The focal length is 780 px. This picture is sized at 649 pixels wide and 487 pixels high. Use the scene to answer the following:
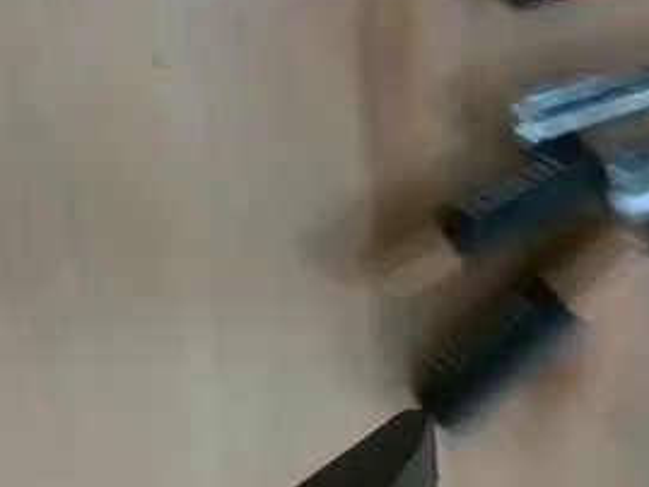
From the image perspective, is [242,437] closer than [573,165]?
No

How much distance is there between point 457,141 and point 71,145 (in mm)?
65

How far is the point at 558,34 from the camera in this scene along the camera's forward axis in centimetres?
13.7

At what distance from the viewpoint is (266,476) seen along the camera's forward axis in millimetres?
157

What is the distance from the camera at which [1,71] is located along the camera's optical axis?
0.144 metres

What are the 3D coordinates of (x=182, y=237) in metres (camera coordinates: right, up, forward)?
(-0.024, 0.001, 0.148)

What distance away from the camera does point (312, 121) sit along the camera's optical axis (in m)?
0.143

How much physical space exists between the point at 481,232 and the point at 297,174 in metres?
0.034

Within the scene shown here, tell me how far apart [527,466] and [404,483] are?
82 mm

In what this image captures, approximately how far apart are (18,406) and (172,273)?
0.123 ft

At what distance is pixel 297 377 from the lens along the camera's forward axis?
15.3 centimetres

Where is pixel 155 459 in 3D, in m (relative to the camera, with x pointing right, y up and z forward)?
(-0.031, -0.041, 0.157)

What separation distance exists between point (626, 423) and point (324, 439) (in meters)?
0.062

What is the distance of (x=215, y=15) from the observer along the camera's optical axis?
140 mm

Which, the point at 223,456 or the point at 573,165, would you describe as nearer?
the point at 573,165

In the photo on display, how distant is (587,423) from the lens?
0.500ft

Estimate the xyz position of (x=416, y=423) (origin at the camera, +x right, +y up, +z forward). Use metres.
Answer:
(0.012, -0.023, 0.099)

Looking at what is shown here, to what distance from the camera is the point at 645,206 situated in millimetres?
135

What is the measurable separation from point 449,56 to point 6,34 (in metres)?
0.071

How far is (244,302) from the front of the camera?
15.0 centimetres
